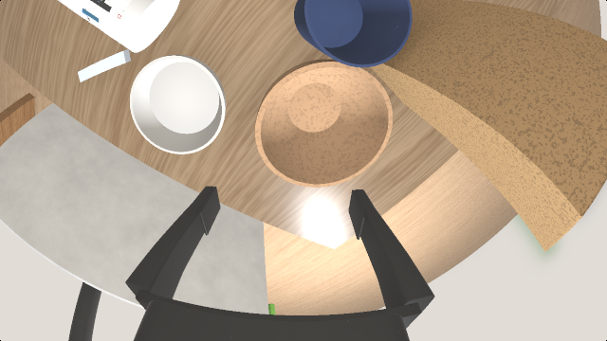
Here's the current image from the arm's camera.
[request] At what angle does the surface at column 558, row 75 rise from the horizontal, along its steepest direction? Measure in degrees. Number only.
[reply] 90
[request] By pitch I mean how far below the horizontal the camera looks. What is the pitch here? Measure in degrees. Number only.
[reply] 51
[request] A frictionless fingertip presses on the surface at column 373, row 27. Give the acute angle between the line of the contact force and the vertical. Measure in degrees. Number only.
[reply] 88
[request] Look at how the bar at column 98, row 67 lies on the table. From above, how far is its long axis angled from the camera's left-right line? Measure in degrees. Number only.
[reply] 0
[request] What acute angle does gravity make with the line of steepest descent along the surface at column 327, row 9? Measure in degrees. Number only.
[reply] 90
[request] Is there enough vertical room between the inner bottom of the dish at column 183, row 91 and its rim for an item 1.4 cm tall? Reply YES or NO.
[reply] YES
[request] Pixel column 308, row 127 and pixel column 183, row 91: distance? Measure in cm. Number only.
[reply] 12.7
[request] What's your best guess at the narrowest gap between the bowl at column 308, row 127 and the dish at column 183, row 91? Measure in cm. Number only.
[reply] 2.9
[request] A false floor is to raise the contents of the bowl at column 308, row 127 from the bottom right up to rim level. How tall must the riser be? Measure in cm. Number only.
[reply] 5.1
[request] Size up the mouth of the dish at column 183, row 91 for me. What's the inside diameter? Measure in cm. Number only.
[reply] 8.6
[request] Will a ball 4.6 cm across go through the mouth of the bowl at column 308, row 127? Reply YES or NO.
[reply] YES
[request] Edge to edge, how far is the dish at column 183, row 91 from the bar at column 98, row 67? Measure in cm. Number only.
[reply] 2.7
